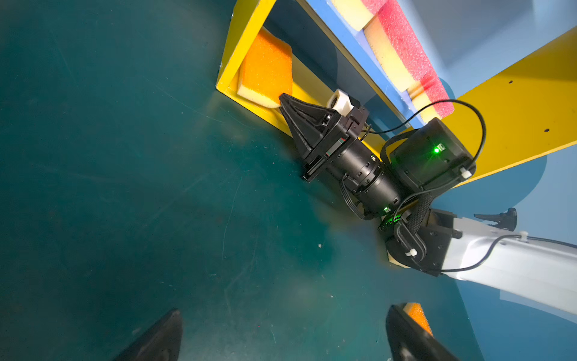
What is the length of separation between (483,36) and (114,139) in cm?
70.8

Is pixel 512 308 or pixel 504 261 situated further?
pixel 512 308

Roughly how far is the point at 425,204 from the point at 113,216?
0.975 ft

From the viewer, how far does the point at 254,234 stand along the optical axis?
0.707 ft

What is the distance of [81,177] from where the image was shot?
0.14 meters

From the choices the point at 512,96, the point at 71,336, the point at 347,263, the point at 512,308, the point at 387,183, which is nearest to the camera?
the point at 71,336

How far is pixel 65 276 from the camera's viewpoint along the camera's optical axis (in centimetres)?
12.2

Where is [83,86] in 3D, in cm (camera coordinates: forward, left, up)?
(16.2, 16.0, 8.4)

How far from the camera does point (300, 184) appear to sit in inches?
11.42

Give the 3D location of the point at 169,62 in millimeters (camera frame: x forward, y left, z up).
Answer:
(219, 125, 137)

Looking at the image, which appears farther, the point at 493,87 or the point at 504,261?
the point at 493,87

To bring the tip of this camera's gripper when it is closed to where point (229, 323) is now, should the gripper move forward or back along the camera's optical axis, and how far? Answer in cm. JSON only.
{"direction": "forward", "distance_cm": 7.7}

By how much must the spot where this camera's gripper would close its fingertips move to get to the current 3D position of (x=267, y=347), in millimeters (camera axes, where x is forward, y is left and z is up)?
(91, 14, -77)

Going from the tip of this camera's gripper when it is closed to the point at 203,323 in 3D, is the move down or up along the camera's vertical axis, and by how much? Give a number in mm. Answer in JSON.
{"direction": "down", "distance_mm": 42}

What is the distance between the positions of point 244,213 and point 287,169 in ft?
0.32

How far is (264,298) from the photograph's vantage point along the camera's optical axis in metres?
0.20

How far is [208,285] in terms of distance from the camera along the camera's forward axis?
0.17 metres

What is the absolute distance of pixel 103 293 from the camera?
0.13 m

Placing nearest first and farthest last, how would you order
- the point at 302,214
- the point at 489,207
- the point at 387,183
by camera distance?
1. the point at 387,183
2. the point at 302,214
3. the point at 489,207

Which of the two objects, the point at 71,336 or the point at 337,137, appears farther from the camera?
the point at 337,137

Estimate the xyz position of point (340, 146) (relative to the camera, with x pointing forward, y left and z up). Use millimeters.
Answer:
(229, -64, 53)

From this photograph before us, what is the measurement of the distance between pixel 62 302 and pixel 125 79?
0.562ft

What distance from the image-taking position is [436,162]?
214 millimetres

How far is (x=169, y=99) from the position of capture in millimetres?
205

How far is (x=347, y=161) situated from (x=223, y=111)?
6.29 inches

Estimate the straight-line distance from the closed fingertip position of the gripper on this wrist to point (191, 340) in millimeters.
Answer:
101

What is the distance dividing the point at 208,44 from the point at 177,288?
27.8 cm
